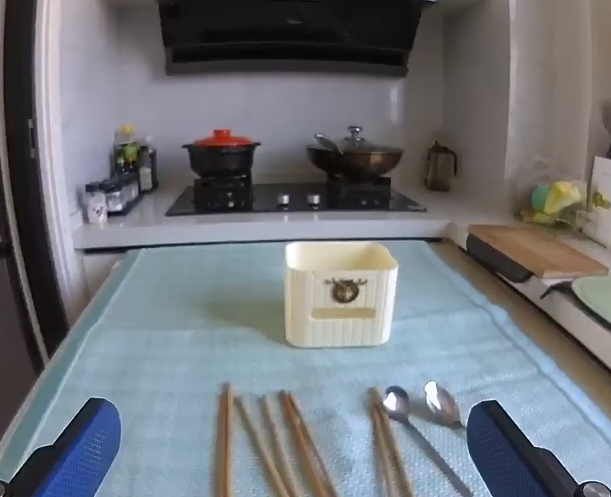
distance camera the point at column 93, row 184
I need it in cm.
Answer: 99.5 cm or so.
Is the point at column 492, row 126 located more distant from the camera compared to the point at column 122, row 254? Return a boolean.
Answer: True
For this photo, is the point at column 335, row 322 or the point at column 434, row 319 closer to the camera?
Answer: Closer: the point at column 335, row 322
